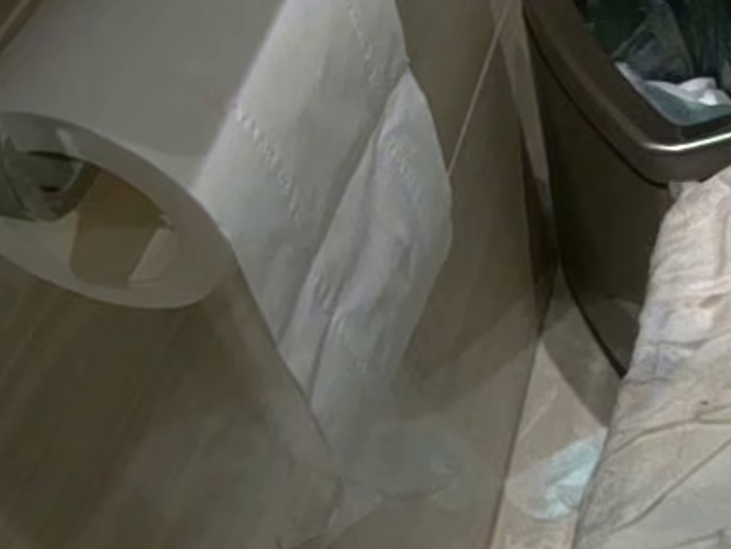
What's the camera's distance to the surface at [43, 186] (cm)? Return JSON.
Answer: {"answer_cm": 24.5}
Need the farther of the surface at [658, 129] and the surface at [213, 403] from the camera. Return JSON.
Answer: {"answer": "surface at [658, 129]"}
By how much does the camera's distance to the surface at [501, 0] exceed its distance to the surface at [649, 136] (cm)? Return JSON.
Answer: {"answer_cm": 12.6}
How far from the surface at [27, 240] is the surface at [59, 210] (cm)? Return JSON.
Answer: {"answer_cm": 1.0}
